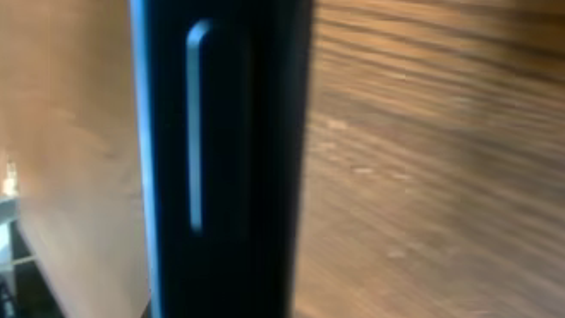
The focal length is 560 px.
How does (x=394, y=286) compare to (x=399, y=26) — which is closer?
(x=399, y=26)

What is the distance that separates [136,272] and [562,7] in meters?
0.344

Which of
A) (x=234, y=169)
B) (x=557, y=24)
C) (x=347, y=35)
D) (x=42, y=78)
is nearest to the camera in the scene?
(x=234, y=169)

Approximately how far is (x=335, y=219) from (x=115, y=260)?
284 millimetres

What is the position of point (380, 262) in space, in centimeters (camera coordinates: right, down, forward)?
(3.3, 3.5, 20.0)

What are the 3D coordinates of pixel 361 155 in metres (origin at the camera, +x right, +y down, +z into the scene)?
(0.027, -0.002, 0.197)

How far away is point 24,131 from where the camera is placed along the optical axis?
66.8cm

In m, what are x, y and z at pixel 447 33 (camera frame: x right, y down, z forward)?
(0.047, -0.036, 0.160)

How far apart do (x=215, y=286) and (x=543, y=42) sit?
0.115 metres

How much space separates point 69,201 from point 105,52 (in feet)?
0.677

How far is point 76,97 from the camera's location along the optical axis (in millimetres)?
467

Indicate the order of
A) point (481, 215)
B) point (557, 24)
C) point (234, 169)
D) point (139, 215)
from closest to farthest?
point (234, 169)
point (557, 24)
point (481, 215)
point (139, 215)

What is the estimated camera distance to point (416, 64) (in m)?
0.171

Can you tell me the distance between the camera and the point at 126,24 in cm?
35.0

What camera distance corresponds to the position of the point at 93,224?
483 millimetres

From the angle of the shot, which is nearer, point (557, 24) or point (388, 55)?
point (557, 24)

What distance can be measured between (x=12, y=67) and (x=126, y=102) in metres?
0.392

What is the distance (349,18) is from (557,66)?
2.83 inches

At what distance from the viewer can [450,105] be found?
0.539ft

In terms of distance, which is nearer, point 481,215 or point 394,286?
point 481,215

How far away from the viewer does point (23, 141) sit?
2.252 feet

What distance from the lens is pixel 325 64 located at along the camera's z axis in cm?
20.3

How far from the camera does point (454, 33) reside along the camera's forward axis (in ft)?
0.521
